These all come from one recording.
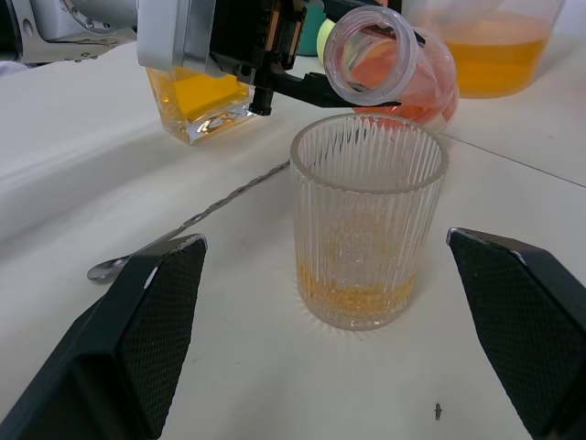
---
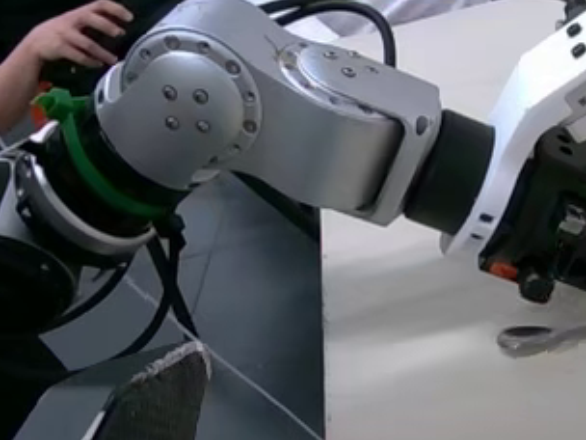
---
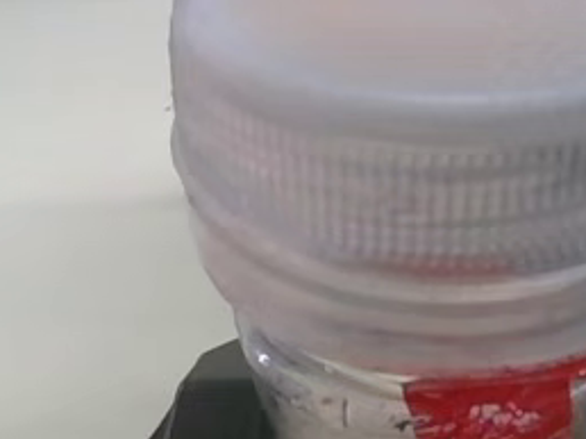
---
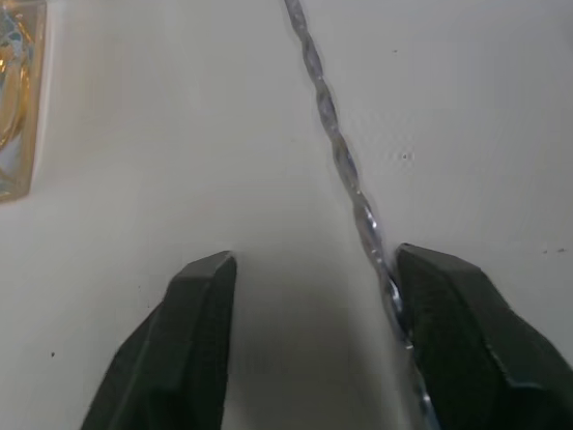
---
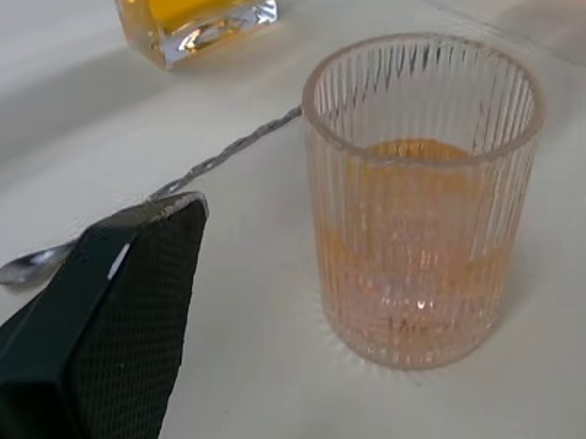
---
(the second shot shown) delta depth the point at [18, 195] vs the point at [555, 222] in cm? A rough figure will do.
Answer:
5
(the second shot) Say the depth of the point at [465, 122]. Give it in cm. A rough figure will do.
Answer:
30
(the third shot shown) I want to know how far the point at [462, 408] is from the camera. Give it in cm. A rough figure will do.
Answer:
6
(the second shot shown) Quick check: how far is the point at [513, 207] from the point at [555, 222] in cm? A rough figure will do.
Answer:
2
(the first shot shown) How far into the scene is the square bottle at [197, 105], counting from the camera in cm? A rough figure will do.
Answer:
33
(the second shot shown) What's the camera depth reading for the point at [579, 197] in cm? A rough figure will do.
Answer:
28
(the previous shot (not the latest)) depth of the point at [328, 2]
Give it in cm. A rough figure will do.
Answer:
15
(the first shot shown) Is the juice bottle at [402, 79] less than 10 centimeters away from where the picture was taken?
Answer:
no
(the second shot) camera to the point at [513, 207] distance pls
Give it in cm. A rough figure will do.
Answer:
29
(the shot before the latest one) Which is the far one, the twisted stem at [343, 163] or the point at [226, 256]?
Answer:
twisted stem at [343, 163]
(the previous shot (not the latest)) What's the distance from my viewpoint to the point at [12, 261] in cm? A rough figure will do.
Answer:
11
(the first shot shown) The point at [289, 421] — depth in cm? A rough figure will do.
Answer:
16
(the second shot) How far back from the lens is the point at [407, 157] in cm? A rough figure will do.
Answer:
29
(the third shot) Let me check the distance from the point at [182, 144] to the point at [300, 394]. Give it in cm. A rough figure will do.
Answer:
2
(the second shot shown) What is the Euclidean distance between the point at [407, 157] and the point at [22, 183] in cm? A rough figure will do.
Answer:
16
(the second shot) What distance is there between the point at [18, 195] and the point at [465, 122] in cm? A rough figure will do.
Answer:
19
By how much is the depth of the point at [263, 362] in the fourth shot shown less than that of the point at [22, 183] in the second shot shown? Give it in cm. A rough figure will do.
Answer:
24
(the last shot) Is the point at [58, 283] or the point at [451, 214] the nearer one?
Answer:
point at [58, 283]
